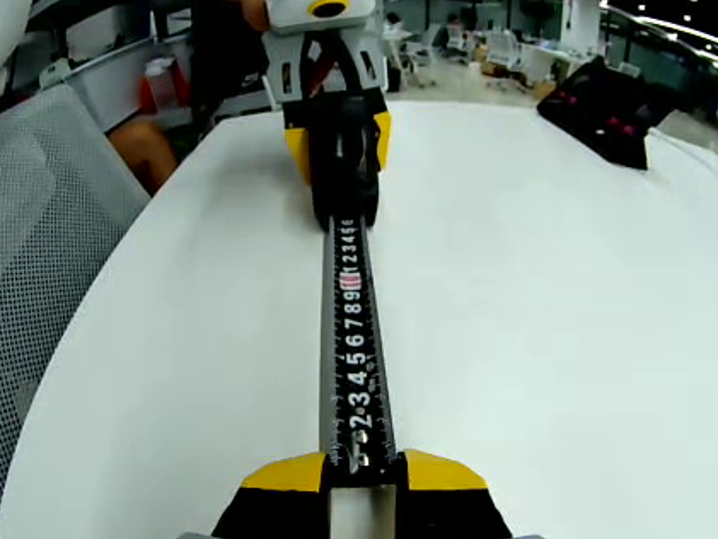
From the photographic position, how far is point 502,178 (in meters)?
0.316

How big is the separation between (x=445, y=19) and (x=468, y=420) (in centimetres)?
586.2

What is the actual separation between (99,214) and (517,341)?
359 mm

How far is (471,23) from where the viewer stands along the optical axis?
4361 millimetres

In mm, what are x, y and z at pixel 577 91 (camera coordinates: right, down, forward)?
(344, -285, 445)

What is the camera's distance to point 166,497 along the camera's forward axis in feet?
0.365

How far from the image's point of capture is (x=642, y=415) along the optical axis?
0.421ft

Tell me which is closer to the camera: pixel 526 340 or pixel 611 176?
pixel 526 340

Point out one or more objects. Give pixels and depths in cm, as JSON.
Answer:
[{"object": "blade", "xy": [355, 353], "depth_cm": 15.1}, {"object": "case", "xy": [345, 154], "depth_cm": 21.7}]

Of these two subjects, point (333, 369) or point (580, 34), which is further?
point (580, 34)

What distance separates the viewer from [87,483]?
4.25 inches

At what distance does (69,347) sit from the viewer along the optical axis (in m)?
0.170

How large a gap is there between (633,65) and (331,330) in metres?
6.033

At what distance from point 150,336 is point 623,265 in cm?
31.8

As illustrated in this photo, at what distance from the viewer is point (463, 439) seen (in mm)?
134

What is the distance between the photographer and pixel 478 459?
126 mm

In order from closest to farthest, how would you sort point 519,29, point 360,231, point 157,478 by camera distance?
point 157,478 → point 360,231 → point 519,29

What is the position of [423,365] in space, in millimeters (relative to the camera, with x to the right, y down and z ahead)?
(30, 45, 164)
